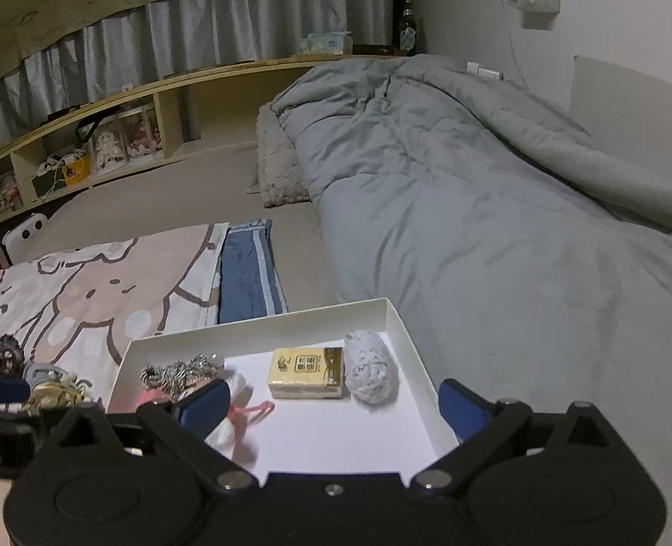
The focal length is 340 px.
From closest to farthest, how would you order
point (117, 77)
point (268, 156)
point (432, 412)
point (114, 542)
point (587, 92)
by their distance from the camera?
point (114, 542) < point (432, 412) < point (587, 92) < point (268, 156) < point (117, 77)

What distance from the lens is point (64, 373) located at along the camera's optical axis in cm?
34.3

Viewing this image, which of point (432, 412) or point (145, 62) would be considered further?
point (145, 62)

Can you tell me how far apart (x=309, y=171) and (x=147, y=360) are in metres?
0.459

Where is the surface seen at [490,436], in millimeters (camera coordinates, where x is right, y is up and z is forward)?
(36, -37, 65)

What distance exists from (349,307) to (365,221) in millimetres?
156

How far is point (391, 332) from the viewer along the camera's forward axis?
38.3cm

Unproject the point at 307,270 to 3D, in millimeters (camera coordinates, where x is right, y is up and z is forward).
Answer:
(-47, 4, 559)

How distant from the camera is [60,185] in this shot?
100.7 cm

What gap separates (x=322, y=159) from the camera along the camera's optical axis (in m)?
0.635

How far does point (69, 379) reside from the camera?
31.1cm

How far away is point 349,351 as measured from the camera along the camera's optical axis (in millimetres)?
336

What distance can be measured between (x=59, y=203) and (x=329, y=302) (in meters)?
1.268

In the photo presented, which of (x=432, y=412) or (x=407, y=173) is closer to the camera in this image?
(x=432, y=412)

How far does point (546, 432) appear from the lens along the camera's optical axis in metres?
0.070

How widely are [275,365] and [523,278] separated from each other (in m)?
0.257

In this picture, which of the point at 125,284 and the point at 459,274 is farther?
the point at 125,284

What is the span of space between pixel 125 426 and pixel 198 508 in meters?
0.043

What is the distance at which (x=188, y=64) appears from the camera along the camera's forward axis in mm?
1097

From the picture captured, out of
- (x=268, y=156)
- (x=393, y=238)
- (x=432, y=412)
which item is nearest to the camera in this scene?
(x=432, y=412)

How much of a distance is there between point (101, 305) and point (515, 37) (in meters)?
1.175

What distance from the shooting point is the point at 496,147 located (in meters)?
0.545

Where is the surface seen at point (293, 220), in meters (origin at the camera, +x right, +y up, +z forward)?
(-0.090, 0.113, 0.713)
